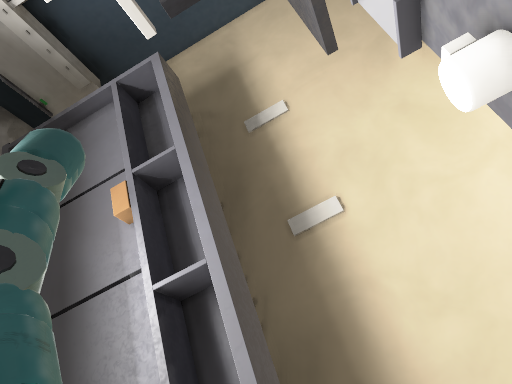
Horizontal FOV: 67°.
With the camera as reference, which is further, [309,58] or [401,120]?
[309,58]

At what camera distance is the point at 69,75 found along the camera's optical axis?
9.325ft

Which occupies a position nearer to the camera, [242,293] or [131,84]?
[242,293]

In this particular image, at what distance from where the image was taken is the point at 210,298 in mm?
1788

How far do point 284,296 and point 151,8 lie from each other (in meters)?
2.26

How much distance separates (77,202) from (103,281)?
58.9cm

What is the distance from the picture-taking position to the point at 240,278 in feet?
5.68

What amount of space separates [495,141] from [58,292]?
2.32m

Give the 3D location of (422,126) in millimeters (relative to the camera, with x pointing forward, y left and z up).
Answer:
(2057, -882, 347)

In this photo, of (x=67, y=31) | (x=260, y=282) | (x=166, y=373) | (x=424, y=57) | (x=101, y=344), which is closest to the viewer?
(x=166, y=373)

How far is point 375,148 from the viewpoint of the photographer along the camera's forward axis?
2105 millimetres

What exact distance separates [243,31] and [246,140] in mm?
1044

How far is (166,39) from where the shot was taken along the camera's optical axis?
10.040 ft

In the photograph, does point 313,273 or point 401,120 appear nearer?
point 313,273

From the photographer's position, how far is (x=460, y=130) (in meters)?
1.97

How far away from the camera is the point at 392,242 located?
184.6 cm

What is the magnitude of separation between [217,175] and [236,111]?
494 millimetres

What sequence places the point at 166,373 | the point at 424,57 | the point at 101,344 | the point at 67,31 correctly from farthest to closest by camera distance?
1. the point at 67,31
2. the point at 424,57
3. the point at 101,344
4. the point at 166,373

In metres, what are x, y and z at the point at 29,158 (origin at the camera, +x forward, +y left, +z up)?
(0.100, 0.058, 0.009)

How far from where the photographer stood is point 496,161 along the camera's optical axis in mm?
1830

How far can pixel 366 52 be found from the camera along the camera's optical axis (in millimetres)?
2432

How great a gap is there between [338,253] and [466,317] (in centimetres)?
60.0

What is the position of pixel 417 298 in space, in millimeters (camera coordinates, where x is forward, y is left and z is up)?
(1697, -706, -466)
